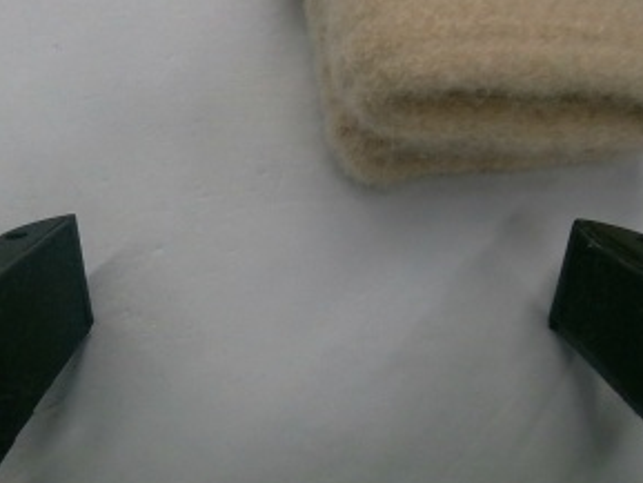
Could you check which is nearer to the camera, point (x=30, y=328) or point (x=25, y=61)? point (x=30, y=328)
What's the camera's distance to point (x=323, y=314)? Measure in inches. 4
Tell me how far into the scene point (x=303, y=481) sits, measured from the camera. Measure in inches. 3
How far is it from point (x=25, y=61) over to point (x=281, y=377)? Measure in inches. 4
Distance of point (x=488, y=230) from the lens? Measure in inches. 4
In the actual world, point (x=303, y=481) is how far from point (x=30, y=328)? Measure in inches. 2
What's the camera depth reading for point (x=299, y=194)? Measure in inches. 4
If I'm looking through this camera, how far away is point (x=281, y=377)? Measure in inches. 4
